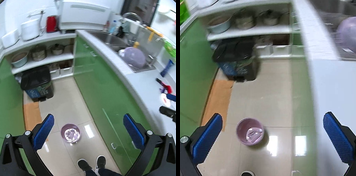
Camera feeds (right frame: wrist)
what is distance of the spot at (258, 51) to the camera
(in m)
Around 1.340 m.

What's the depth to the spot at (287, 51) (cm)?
Maybe 130.6 cm.

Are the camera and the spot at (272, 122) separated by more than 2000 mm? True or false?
false

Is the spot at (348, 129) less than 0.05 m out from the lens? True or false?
false

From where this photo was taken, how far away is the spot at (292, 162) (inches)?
33.4 in.

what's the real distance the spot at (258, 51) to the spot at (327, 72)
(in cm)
Estimated: 116.0 cm.

